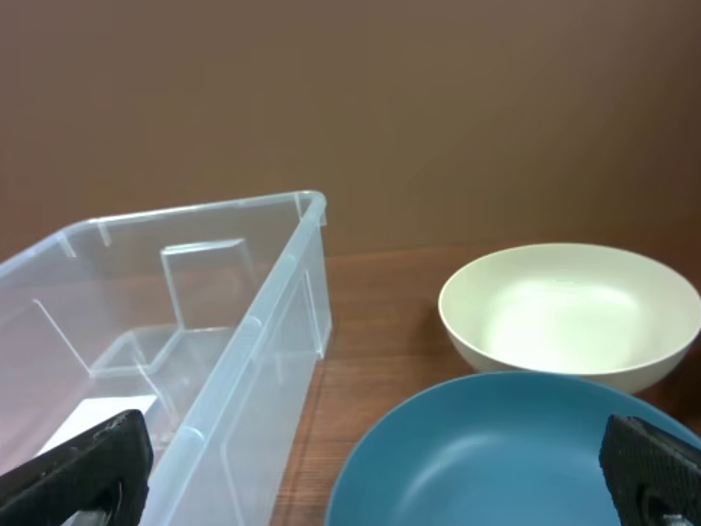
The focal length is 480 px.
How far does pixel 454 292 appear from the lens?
1.385 feet

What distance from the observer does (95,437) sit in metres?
0.081

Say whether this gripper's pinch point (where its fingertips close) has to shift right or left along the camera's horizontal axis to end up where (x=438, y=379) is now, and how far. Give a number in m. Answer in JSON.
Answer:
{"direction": "right", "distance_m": 0.065}

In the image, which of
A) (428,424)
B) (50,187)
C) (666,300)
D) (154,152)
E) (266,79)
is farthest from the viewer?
(50,187)

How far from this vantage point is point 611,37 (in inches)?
19.01

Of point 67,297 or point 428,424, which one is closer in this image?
point 428,424

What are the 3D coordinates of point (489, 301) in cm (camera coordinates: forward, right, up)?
(44.7, 13.5, -3.7)

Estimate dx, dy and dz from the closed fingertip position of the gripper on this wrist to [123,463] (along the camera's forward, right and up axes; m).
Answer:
(-0.007, -0.048, -0.001)

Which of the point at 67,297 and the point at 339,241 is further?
the point at 339,241

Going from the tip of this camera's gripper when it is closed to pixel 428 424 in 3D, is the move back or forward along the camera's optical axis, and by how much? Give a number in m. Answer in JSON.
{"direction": "forward", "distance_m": 0.206}

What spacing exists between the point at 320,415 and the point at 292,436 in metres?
0.030

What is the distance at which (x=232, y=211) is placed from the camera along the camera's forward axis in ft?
1.568

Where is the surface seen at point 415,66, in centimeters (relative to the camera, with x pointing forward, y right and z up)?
(52.8, 7.4, 22.2)

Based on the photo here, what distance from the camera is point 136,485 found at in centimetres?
9.3

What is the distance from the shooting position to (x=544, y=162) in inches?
21.84

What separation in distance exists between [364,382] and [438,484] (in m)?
0.127

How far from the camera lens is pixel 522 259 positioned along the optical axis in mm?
459

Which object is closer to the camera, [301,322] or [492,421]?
[492,421]

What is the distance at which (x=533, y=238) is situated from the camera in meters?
0.592

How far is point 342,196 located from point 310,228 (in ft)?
0.799

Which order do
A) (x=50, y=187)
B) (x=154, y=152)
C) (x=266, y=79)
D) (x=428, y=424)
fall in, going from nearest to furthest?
(x=428, y=424) < (x=266, y=79) < (x=154, y=152) < (x=50, y=187)

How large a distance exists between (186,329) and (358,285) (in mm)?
194

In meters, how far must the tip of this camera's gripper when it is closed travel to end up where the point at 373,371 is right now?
0.323

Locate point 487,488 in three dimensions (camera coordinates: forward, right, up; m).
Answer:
(0.281, 0.083, -0.137)

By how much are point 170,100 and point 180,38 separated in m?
0.073

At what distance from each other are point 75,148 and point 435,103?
0.466 meters

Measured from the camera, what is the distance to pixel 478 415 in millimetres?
306
